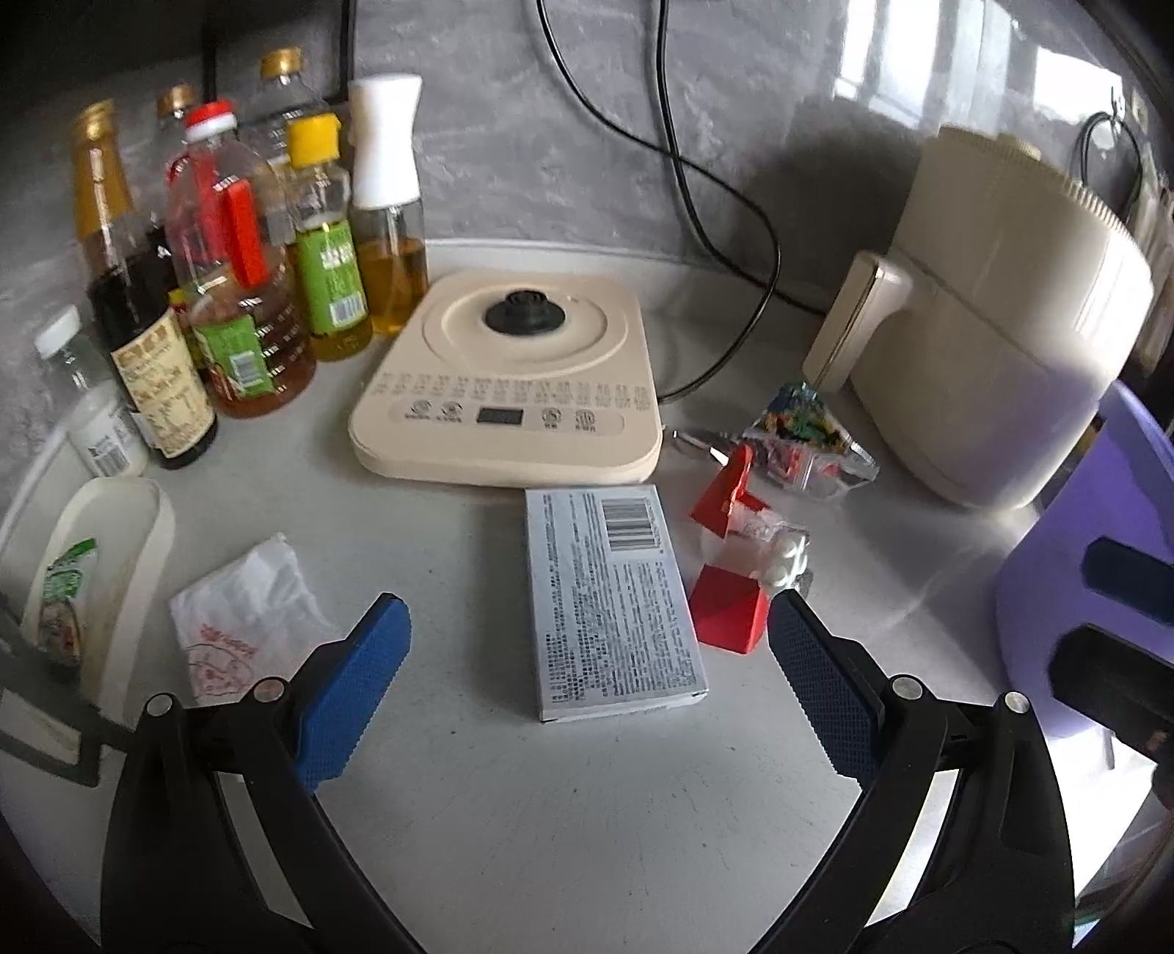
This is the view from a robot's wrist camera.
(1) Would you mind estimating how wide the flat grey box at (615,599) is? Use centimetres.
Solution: 6 cm
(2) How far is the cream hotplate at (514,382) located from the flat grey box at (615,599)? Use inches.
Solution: 6 in
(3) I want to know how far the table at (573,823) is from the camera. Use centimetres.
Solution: 13 cm
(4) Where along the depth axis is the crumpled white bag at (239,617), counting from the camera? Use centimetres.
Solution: 15 cm
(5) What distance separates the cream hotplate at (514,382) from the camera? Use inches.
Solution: 10 in
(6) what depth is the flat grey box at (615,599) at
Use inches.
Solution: 7 in
